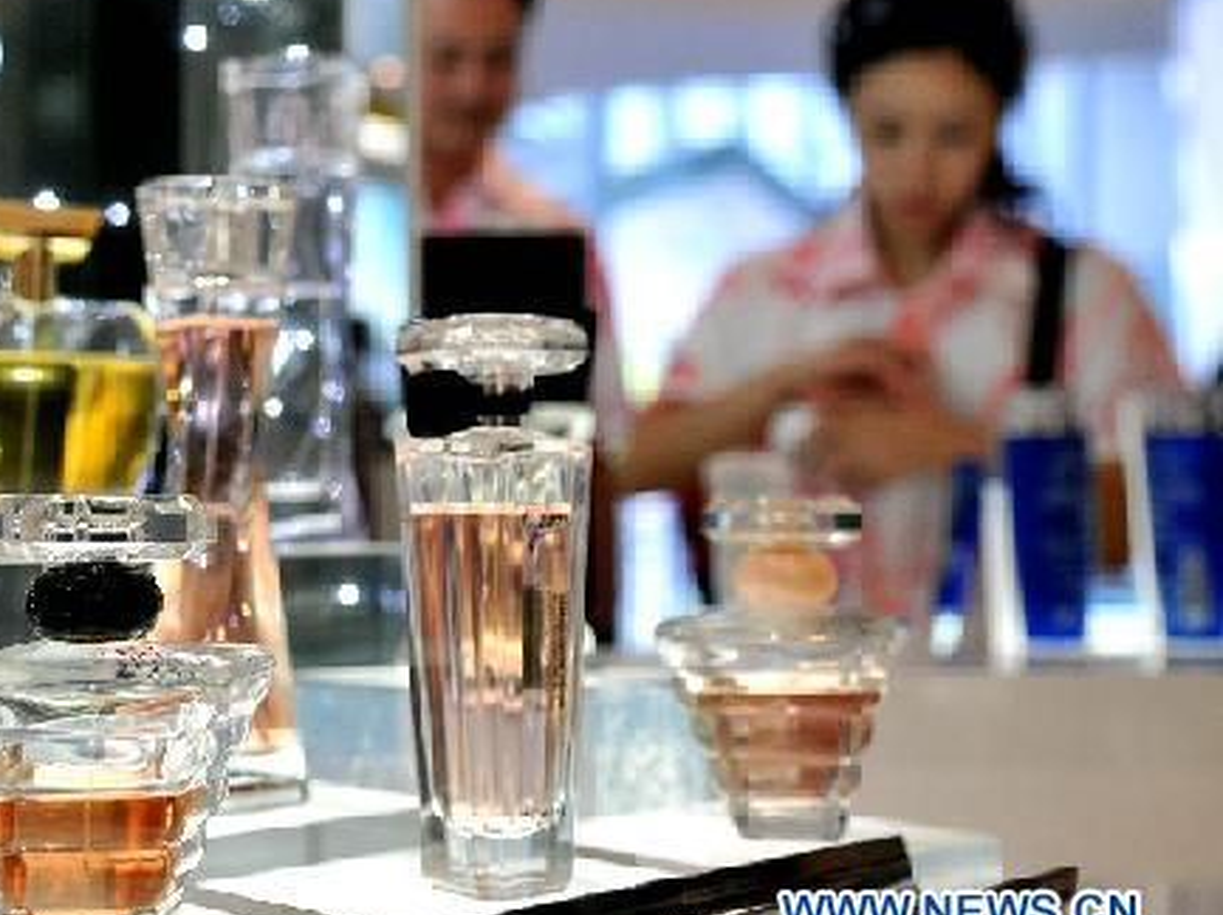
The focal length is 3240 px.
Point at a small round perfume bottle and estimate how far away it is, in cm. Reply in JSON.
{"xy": [86, 730], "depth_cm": 66.4}
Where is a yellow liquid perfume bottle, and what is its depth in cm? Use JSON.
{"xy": [55, 368], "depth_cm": 82.9}
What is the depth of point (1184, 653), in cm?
118.7
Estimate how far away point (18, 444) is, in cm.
82.5
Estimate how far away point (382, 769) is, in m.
0.929
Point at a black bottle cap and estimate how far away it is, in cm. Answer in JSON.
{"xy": [94, 602], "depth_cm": 67.8}
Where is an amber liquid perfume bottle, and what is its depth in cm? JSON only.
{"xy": [218, 430], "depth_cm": 83.5}
